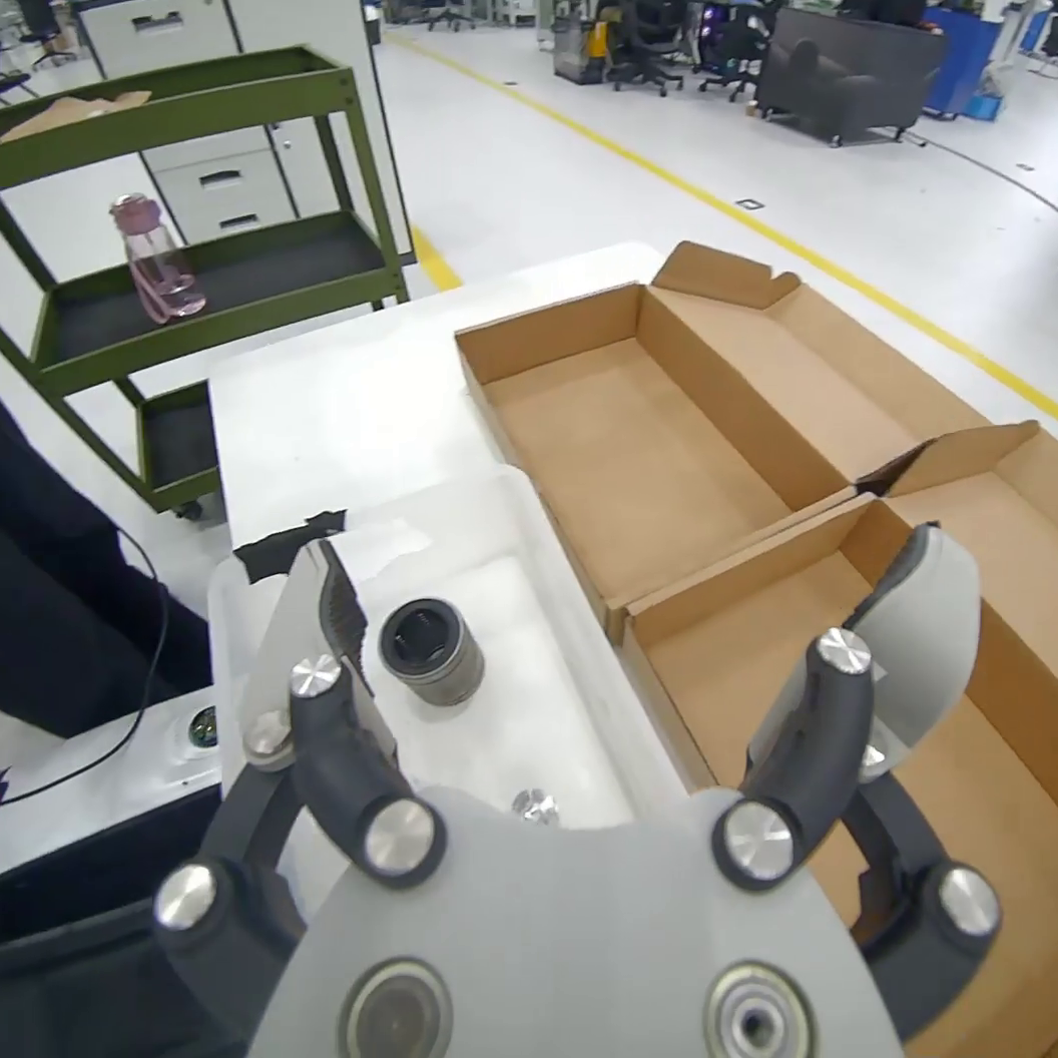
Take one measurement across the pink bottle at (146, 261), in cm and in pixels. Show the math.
Actual size ≈ 9.7 cm
Edge pixels: (129, 270), (178, 246)
Size in pixels = √((178 - 129)² + (270 - 246)²) = 55 px
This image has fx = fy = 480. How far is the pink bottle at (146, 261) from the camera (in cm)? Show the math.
Depth = focal length · actual size / size in pixels = 480 · 9.7 / 55 = 84.7 cm
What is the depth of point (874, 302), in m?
1.67
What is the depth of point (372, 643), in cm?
34.9
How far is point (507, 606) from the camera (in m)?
0.37
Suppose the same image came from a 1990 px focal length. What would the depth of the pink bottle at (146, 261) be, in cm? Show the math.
Depth = focal length · actual size / size in pixels = 1990 · 9.7 / 55 = 351.0 cm
